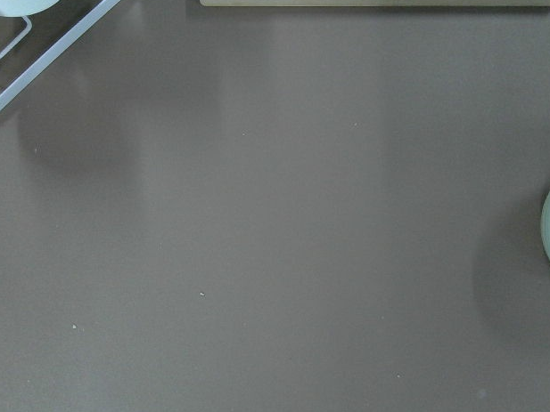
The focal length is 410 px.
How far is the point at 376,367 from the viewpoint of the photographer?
35.9cm

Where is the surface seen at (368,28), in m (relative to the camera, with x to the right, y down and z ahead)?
(0.083, -0.158, 0.368)

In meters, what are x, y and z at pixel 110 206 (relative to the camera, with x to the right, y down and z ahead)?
(-0.138, 0.000, 0.350)

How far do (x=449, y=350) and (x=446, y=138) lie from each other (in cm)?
18.8

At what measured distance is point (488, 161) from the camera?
372 mm

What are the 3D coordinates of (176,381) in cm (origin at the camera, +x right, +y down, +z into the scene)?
(-8.2, 14.8, 34.8)

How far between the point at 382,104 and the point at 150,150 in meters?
0.21

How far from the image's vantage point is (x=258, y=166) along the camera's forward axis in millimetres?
359

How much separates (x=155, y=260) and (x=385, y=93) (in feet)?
0.81

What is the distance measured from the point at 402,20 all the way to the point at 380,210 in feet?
0.56

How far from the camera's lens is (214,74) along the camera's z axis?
14.12 inches

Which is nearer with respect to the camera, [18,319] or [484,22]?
[18,319]

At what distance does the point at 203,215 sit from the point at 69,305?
0.13 meters

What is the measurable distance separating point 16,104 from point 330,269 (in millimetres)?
299

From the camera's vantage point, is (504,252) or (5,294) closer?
(5,294)

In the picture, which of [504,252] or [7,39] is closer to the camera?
[7,39]

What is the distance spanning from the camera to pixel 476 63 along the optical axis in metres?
0.37

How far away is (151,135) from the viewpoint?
35.4cm

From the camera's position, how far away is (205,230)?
0.35 metres

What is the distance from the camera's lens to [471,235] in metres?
0.37

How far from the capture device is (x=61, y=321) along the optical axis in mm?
344
